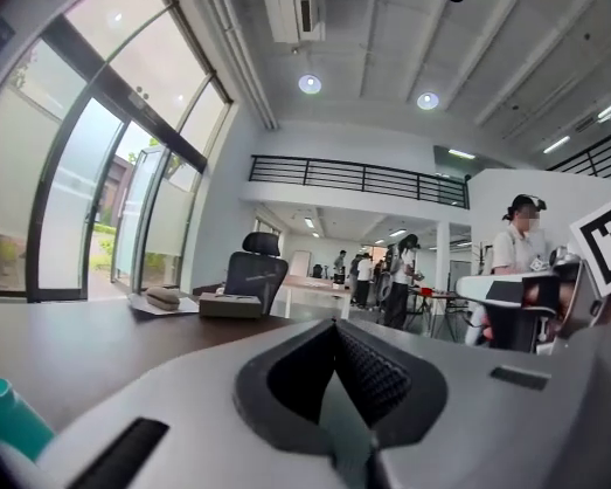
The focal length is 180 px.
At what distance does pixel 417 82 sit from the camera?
3.104 meters

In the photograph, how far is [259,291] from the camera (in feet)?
4.181

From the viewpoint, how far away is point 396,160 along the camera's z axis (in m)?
4.014

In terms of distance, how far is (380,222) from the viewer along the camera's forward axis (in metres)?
4.913

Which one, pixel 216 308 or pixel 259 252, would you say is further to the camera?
pixel 259 252

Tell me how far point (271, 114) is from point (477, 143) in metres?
6.446

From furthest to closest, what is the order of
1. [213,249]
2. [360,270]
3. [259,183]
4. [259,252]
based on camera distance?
[360,270] > [259,183] > [213,249] > [259,252]

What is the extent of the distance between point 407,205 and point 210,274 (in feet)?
15.670

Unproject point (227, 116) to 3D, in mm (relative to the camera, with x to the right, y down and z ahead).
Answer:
(-1917, -2918, 3419)

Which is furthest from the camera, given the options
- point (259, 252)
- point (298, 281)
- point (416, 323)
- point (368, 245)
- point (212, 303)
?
point (368, 245)

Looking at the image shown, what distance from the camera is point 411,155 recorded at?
397.1cm

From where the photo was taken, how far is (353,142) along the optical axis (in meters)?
4.264

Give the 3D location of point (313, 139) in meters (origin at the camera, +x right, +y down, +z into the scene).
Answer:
(0.168, -2.917, 4.438)

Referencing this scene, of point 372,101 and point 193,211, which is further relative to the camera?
point 372,101

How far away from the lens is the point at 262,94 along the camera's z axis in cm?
337.7

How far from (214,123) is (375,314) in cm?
603.3

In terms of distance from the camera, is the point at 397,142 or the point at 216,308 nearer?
the point at 216,308

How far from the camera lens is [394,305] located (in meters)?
2.483

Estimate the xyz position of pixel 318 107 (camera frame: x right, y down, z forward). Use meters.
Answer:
(0.277, -4.152, 4.449)

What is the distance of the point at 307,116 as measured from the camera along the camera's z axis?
4.468m

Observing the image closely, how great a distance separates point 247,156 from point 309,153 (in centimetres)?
164.8

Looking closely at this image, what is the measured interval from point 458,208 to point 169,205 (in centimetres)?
642.0

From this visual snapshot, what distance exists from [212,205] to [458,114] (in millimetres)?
7524
